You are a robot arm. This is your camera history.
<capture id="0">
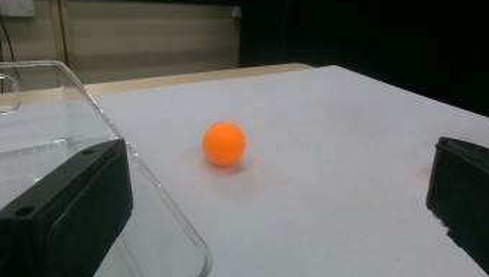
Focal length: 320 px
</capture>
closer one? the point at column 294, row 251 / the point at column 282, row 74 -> The point at column 294, row 251 sits closer.
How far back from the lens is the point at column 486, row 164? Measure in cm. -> I'd say 6.7 cm.
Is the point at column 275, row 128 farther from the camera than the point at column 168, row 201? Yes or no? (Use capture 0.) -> Yes.
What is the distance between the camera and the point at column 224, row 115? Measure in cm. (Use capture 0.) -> Depth: 40.0 cm.
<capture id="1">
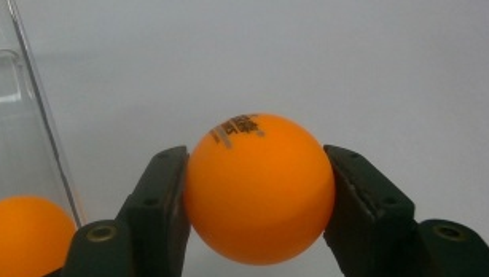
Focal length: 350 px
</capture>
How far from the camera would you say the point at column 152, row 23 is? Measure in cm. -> About 24.9 cm from the camera.
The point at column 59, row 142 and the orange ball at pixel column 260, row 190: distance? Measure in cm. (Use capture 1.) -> Looks like 15.9 cm.
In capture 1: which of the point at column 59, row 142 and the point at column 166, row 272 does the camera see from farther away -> The point at column 59, row 142 lies farther out.
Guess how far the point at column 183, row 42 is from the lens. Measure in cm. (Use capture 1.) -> Somewhere near 24.9 cm.
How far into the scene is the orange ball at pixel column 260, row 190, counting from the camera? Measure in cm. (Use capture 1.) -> Somewhere near 6.5 cm.
